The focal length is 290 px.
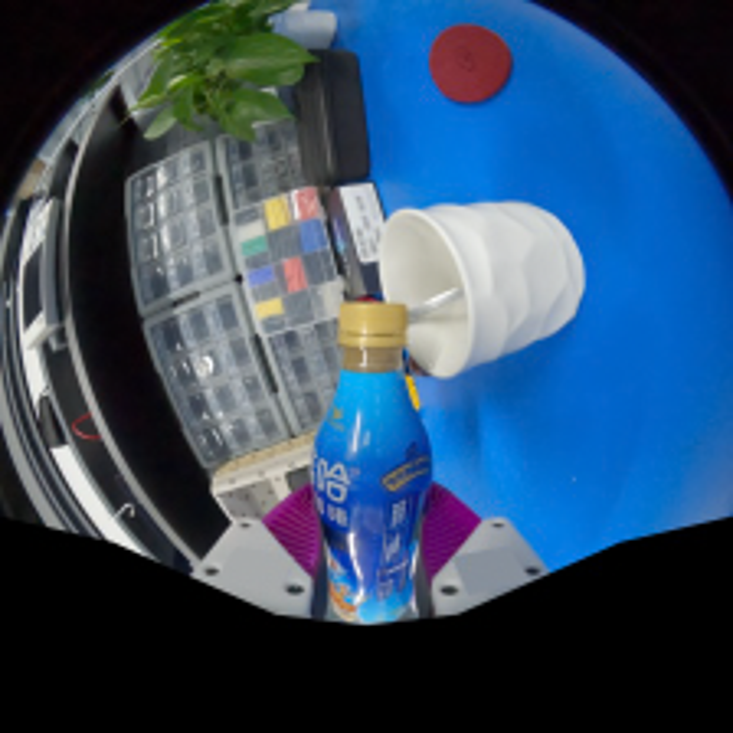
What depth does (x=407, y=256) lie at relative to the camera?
0.155 metres

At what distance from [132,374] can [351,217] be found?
1.443 ft

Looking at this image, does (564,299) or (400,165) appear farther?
(400,165)

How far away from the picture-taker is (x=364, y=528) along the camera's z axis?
96 mm

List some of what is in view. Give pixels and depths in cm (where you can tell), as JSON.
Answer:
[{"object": "blue tabletop", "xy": [607, 148]}, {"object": "clear plastic storage box", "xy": [224, 279]}, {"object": "green plant", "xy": [224, 60]}, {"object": "blue plastic bottle", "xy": [371, 492], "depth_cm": 9.3}, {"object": "white ribbed paper cup", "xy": [499, 279], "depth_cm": 10.0}]

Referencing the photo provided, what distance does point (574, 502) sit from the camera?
171 millimetres

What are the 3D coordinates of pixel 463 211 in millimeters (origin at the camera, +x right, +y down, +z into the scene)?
(42, -69, 109)

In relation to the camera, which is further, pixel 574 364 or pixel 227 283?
pixel 227 283

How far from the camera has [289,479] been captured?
0.400m

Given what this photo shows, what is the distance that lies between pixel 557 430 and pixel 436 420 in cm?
21.3

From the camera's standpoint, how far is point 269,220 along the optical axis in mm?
344

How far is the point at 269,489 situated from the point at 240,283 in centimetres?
35.8

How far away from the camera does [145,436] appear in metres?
0.349

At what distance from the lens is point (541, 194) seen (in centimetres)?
12.7

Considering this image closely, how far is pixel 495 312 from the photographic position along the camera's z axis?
0.337 ft

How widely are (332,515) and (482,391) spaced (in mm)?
212

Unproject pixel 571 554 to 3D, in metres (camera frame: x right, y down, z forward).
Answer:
(0.200, 0.187, 0.172)

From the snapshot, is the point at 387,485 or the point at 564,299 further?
the point at 564,299
